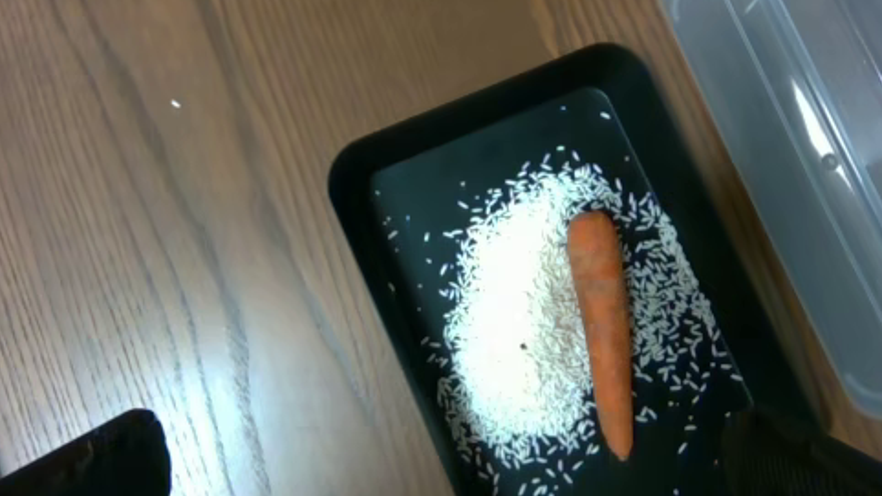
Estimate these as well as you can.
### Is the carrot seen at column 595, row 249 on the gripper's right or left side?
Right.

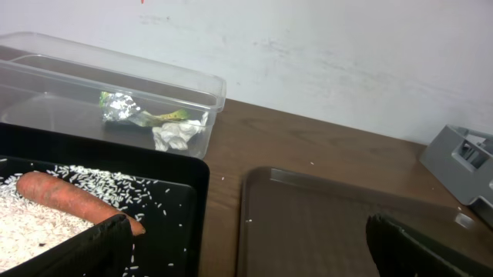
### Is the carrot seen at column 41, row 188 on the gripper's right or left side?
Left.

